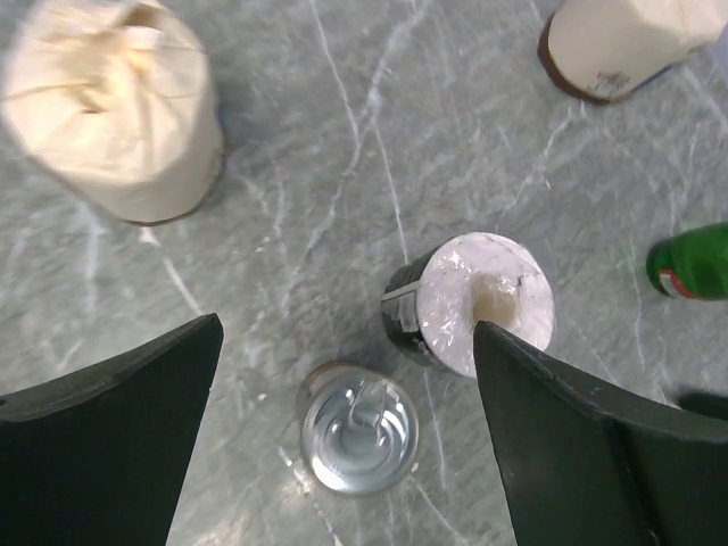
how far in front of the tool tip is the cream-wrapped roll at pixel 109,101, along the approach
I'd say 15.4 cm.
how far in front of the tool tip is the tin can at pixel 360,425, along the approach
I'd say 2.0 cm.
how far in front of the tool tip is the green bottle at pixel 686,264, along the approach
I'd say 18.0 cm.
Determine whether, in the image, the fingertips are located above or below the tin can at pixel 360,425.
The fingertips appear above the tin can at pixel 360,425 in the image.
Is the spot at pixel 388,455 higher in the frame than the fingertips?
No.
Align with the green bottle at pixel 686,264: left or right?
It's right for the green bottle at pixel 686,264.
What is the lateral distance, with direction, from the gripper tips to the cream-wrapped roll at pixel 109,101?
For the cream-wrapped roll at pixel 109,101: 14.1 cm left.
